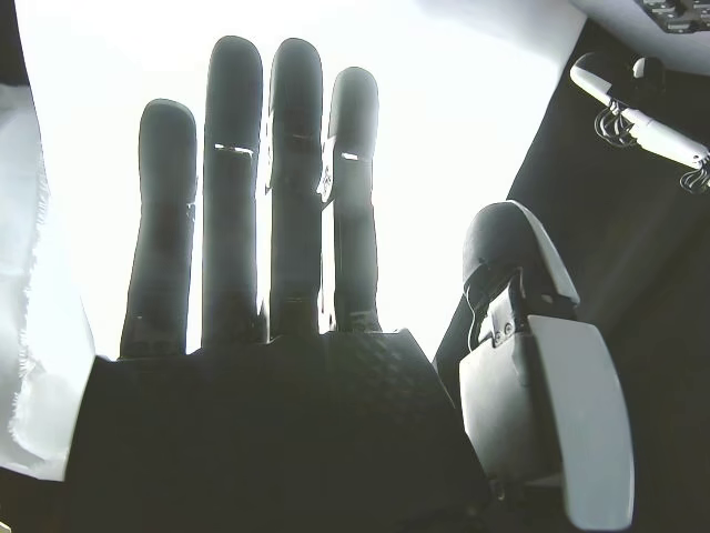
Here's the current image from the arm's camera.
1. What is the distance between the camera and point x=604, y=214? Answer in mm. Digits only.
570
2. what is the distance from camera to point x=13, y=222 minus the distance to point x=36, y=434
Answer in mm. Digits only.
-61
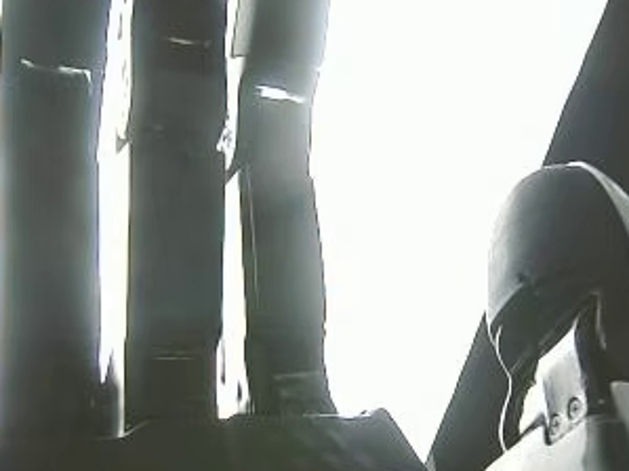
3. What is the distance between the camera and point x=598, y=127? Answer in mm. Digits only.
577
